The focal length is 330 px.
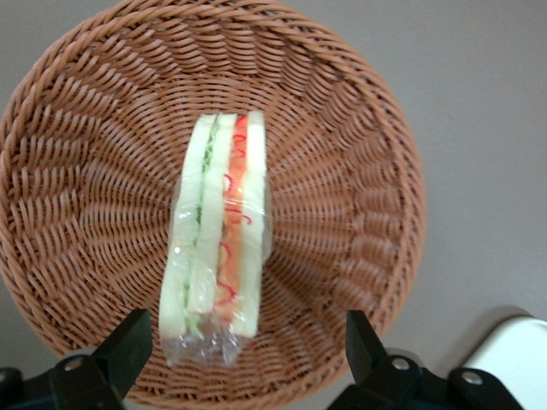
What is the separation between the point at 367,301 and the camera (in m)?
0.24

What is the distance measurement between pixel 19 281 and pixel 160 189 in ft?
0.37

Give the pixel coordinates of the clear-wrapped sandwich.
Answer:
(219,247)

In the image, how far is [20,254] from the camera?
230 millimetres

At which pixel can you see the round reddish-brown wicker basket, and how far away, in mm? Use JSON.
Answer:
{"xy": [85, 171], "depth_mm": 260}

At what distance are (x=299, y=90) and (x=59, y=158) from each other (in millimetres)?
183

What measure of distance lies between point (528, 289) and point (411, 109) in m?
0.20

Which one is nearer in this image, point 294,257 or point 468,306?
point 294,257

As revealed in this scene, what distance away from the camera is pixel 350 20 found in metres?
0.26

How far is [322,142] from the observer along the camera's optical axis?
257mm

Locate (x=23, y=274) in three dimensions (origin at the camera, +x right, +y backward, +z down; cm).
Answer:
(-17.5, -22.9, 4.5)

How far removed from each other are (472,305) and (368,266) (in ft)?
0.41

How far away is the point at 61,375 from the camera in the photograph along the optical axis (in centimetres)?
9.9

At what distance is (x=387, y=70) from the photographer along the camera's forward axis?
263 mm

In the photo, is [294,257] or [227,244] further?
[294,257]

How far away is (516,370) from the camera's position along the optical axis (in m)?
0.31

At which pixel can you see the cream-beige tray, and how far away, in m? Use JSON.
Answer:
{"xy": [517, 359], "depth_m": 0.305}

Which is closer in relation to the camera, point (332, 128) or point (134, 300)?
point (332, 128)

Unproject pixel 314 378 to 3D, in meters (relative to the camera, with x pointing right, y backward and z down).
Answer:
(0.028, -0.243, 0.125)

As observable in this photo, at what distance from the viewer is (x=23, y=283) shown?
0.747ft
